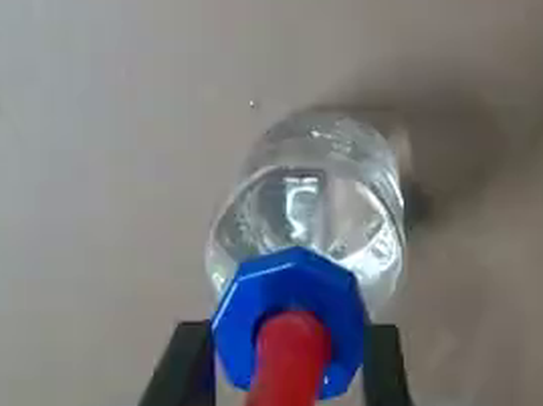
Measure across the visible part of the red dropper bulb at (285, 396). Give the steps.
Physical size ≈ 1.2 cm
Opposite edges: (252, 387), (314, 404)
Size in the image = sqrt((314 - 252)^2 + (404 - 387)^2) = 64 px
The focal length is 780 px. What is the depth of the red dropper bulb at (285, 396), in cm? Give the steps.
Distance from the camera = focal length * physical size / size in the image = 780 * 1.2 / 64 = 14.6 cm
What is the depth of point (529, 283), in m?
0.283
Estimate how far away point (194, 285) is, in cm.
28.8
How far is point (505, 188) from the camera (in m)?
0.275
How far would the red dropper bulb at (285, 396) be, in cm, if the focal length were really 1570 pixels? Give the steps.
Distance from the camera = focal length * physical size / size in the image = 1570 * 1.2 / 64 = 29.4 cm
